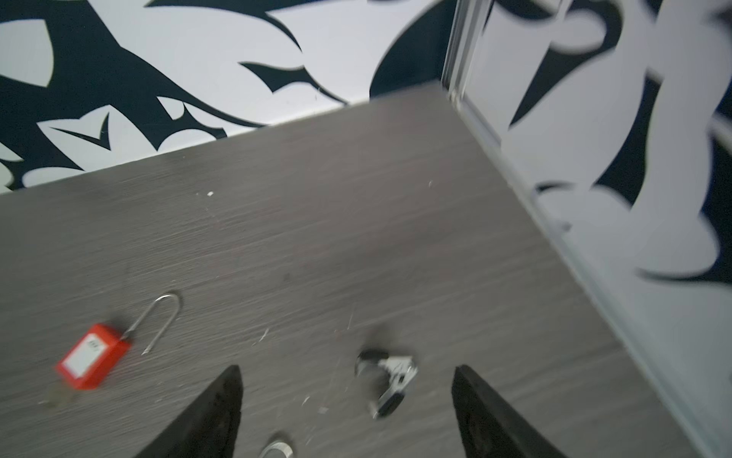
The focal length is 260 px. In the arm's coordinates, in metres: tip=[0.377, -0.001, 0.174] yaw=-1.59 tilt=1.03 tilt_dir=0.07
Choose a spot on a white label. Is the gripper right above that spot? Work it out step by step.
White label: pixel (90, 349)
Where the gripper would land: (374, 391)
Gap right in the image ~ -0.278 m
Gap up in the image ~ 0.035 m
Image right, in the arm's axes = (cos(yaw), sin(yaw)) = (cos(-1.59), sin(-1.59)) = (-0.019, -1.000)
Image up, in the arm's axes = (-sin(yaw), cos(yaw)) = (1.000, -0.019)
Move = gap right * image right + gap up * image up = -0.278 * (-0.019, -1.000) + 0.035 * (1.000, -0.019) = (0.040, 0.277) m
New position = tip + move = (0.377, -0.001) + (0.040, 0.277) = (0.417, 0.276) m
Distance to move = sqrt(0.040**2 + 0.277**2) = 0.280 m
Lined up (within 0.02 m)? 0.280 >= 0.02, so no
